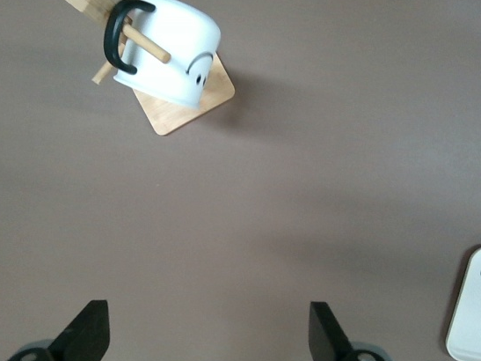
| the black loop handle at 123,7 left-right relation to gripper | left |
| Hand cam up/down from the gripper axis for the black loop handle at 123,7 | up |
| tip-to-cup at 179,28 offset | left by 4 centimeters, up by 20 centimeters, forward by 16 centimeters |
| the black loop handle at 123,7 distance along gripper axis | 14 centimeters |
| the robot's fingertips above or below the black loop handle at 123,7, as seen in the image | below |
